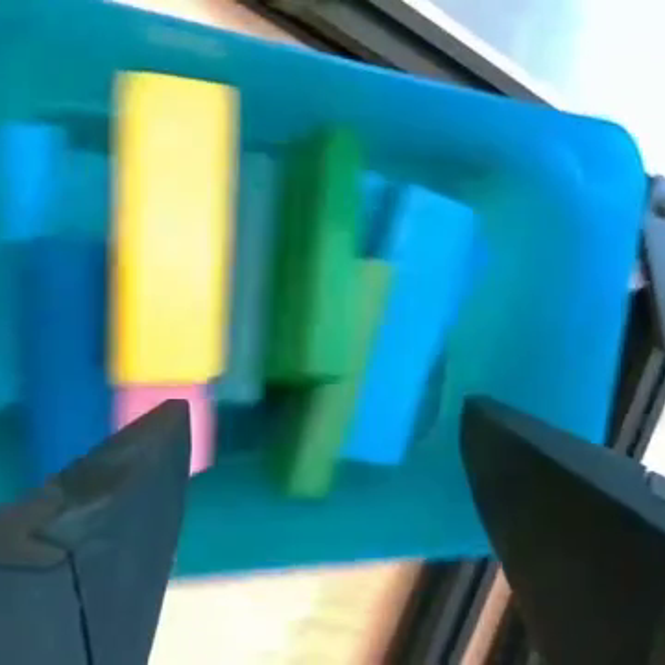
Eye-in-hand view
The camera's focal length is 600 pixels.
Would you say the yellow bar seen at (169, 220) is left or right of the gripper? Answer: left
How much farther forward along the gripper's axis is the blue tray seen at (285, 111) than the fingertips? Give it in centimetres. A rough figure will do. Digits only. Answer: 7
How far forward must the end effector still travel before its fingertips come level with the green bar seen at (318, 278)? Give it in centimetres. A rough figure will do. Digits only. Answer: 7
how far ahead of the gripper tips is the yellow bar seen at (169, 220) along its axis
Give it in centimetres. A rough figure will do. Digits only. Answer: 5
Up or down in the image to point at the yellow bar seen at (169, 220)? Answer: up
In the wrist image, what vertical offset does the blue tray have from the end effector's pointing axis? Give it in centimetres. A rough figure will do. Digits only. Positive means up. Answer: 5
